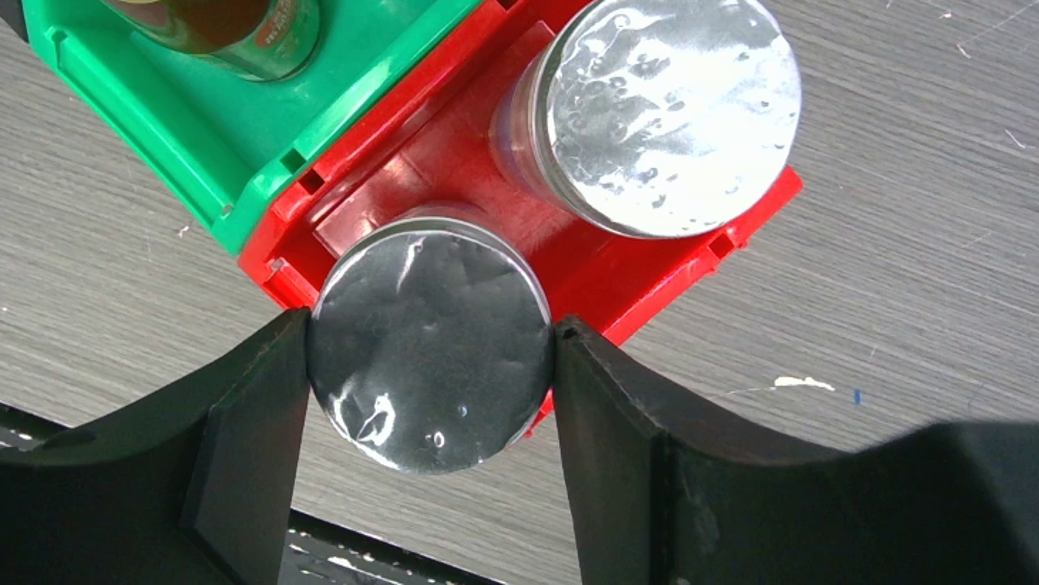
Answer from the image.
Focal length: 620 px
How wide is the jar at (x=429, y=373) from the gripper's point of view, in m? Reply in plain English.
The physical width of the jar at (x=429, y=373) comes out to 0.05 meters.

